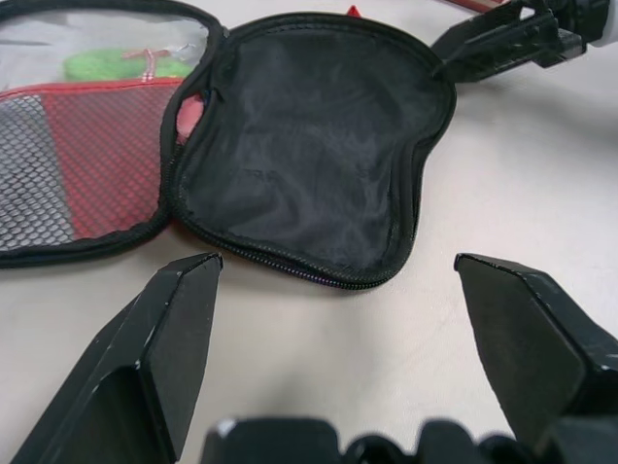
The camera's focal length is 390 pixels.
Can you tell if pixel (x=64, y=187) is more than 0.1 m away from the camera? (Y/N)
Y.
